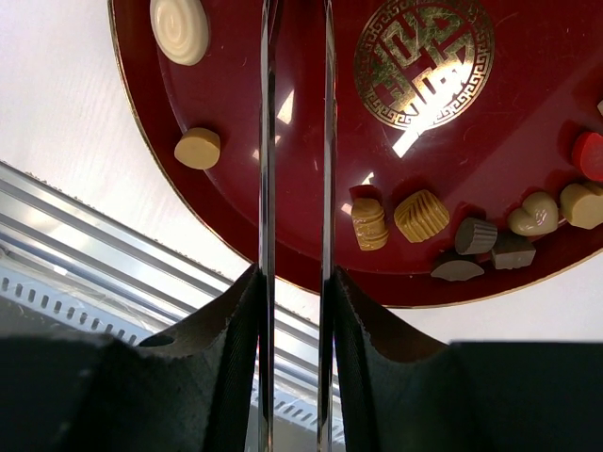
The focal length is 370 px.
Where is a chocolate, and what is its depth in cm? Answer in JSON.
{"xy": [476, 234], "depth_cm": 22.1}
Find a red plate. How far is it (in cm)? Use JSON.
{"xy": [482, 134], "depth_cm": 20.5}
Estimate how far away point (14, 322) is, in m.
0.327
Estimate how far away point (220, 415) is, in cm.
6.5
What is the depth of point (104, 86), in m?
0.210
